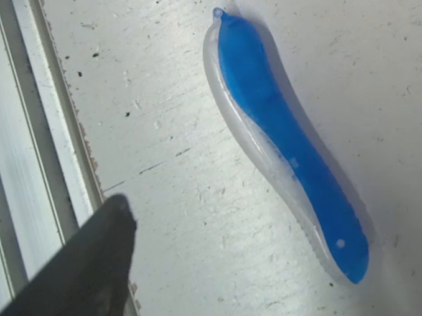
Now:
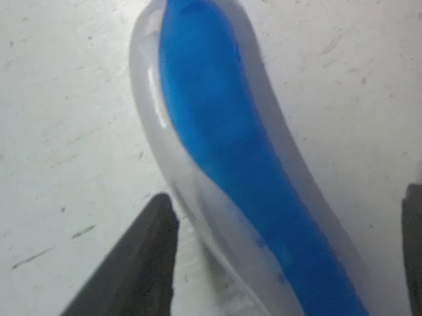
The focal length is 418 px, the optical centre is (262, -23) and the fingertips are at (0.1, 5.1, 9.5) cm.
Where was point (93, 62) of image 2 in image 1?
[194, 48]
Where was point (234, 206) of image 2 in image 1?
[268, 139]
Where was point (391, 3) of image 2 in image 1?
[371, 16]
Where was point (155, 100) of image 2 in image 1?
[217, 75]
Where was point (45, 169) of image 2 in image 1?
[163, 112]
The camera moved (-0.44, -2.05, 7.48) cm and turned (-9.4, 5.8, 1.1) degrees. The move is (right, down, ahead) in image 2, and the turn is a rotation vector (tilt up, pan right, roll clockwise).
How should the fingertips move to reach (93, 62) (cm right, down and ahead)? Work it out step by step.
In image 1: (194, 48)
Lens distortion: small
With the camera's turn undone = (194, 48) rotated by (9.4, -5.8, -1.1) degrees = (152, -19)
Parallax in y = -19 - 62 = -81 px
Pixels from centre = -19 - (-23) = 4 px
Depth = (focal length * move down - pixels from centre * move ahead) / parallax = (418 * (-2.05) - 4 * 7.48) / (-81) = (-856.9 - 29.92) / (-81) = -886.82 / (-81) = 10.9 cm
Right of the camera = (x - centre x) * depth / focal length = (93 - 262) * 10.9 / 418 = -4.4 cm
Down from the camera = (y - centre y) * depth / focal length = (62 - (-23)) * 10.9 / 418 = 2.2 cm
From the fingertips = (right, down, depth) - fingertips = (-4.4, 2.2, 10.9) - (0.1, 5.1, 9.5) = (-4.5, -2.9, 1.4) cm
Between the fingers? no
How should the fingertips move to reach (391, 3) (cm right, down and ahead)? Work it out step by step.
In image 1: (371, 16)
Lens distortion: small
With the camera's turn undone = (371, 16) rotated by (9.4, -5.8, -1.1) degrees = (327, -55)
Parallax in x = 327 - 391 = -64 px
Pixels from centre = 327 - 262 = 65 px
Depth = (focal length * move right - pixels from centre * move ahead) / parallax = (418 * (-0.44) - 65 * 7.48) / (-64) = (-183.92 - 486.2) / (-64) = -670.12 / (-64) = 10.5 cm
Right of the camera = (x - centre x) * depth / focal length = (391 - 262) * 10.5 / 418 = 3.2 cm
Down from the camera = (y - centre y) * depth / focal length = (3 - (-23)) * 10.5 / 418 = 0.7 cm
From the fingertips = (right, down, depth) - fingertips = (3.2, 0.7, 10.5) - (0.1, 5.1, 9.5) = (3.1, -4.4, 1.0) cm
Between the fingers? no
